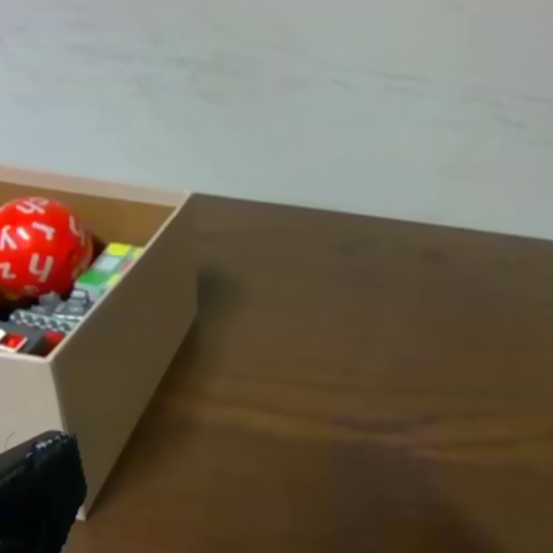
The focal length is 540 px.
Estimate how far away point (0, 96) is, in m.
0.574
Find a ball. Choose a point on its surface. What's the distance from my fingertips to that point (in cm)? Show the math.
Where the fingertips would meet: pixel (326, 482), depth ≈ 9.5 cm
Ball: pixel (33, 236), depth ≈ 31.3 cm
Ahead = object depth − fingertip depth = 31.3 − 9.5 = 21.8 cm
Right of the fingertips ≈ -17.3 cm
Down from the fingertips ≈ -6.4 cm
Distance = √(ahead² + right² + down²) = √(21.8² + (-17.3)² + (-6.4)²) = 28.6 cm
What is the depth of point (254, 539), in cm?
26.4
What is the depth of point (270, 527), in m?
0.270
